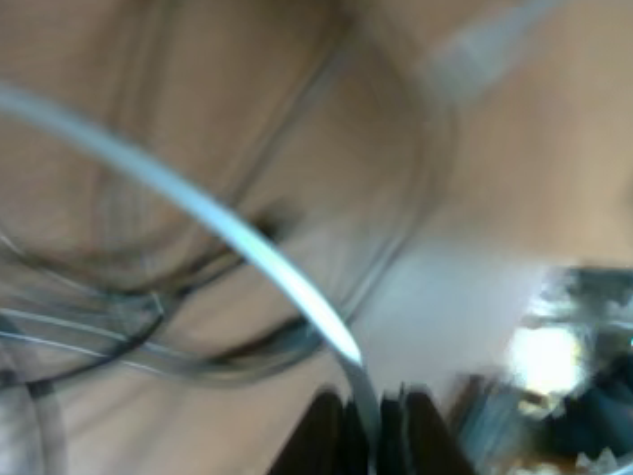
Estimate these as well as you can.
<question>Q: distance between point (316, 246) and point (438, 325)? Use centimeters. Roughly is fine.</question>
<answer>14 centimeters</answer>
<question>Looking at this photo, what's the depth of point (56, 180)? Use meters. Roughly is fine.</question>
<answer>0.19 meters</answer>
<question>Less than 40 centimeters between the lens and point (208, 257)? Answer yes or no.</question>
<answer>yes</answer>
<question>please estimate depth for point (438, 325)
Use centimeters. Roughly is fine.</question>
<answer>39 centimeters</answer>
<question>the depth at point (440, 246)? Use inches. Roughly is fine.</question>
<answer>15 inches</answer>
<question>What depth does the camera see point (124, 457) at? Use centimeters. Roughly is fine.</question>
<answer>22 centimeters</answer>
